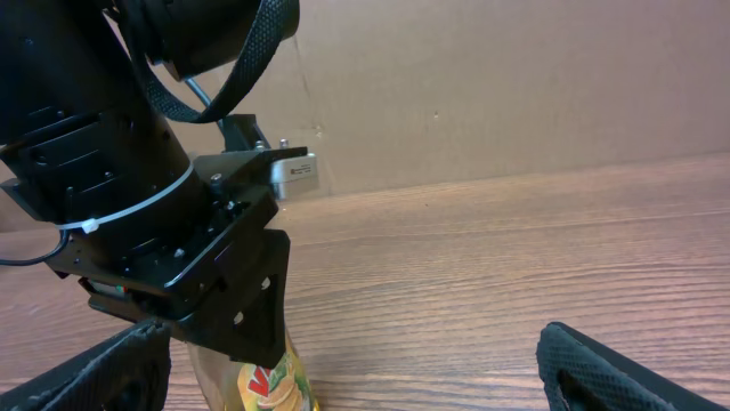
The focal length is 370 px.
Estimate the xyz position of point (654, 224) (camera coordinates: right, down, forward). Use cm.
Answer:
(33.3, 2.3, 41.7)

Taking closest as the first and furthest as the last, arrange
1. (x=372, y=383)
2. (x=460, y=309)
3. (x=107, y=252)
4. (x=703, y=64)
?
(x=107, y=252) → (x=372, y=383) → (x=460, y=309) → (x=703, y=64)

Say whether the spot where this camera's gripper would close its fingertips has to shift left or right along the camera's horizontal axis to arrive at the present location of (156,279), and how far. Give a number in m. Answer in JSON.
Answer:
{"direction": "left", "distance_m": 0.076}

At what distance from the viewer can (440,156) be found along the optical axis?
601 mm

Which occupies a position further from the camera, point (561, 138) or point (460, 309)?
point (561, 138)

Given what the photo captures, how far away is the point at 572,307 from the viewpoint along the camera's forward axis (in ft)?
1.090

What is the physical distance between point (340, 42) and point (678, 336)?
51.1 cm

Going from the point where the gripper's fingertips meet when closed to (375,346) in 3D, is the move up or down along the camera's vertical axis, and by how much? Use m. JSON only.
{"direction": "down", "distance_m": 0.094}

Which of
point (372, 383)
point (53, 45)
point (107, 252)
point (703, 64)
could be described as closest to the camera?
point (53, 45)

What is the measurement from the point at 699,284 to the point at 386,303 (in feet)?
0.933

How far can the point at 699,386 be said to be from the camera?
0.251 metres

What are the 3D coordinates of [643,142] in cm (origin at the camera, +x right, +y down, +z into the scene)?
(41.9, -9.2, 54.4)

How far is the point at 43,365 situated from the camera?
38.9cm

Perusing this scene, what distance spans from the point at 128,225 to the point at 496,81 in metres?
0.523

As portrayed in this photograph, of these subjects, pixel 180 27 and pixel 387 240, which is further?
pixel 387 240

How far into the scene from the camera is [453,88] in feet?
1.806

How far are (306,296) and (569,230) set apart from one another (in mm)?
320

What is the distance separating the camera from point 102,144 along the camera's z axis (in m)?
0.132

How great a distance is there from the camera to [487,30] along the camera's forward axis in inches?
20.05

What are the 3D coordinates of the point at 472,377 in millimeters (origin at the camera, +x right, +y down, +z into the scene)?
(87, 136, 288)

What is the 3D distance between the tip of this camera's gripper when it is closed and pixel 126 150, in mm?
112

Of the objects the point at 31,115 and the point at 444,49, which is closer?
the point at 31,115

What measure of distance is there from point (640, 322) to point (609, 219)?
0.560ft

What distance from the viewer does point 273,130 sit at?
2.045ft

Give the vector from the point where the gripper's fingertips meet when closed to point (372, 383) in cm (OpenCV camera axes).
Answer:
(0.9, 11.1, 20.5)

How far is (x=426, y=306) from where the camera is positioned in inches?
14.48

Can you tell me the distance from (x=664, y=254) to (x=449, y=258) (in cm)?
21.3
